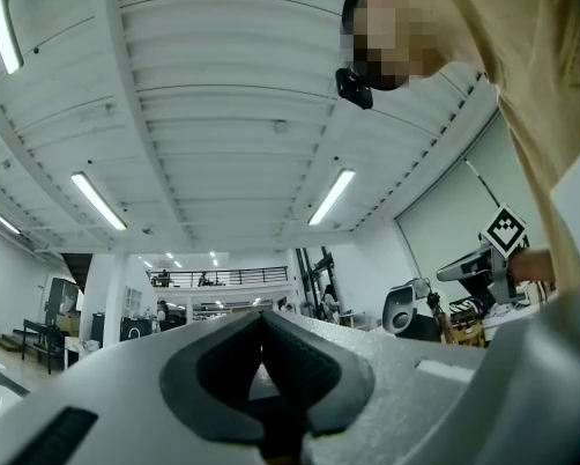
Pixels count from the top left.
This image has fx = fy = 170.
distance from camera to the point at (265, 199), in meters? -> Somewhere near 2.593 m.
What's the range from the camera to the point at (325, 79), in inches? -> The point at (325, 79) sits about 49.0 in away.
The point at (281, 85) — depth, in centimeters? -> 122.2 cm, roughly.
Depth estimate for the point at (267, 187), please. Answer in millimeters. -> Somewhere near 2375 mm.
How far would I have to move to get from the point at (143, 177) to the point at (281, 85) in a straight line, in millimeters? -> Roughly 1895 mm in a straight line.
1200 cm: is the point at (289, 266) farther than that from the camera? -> No
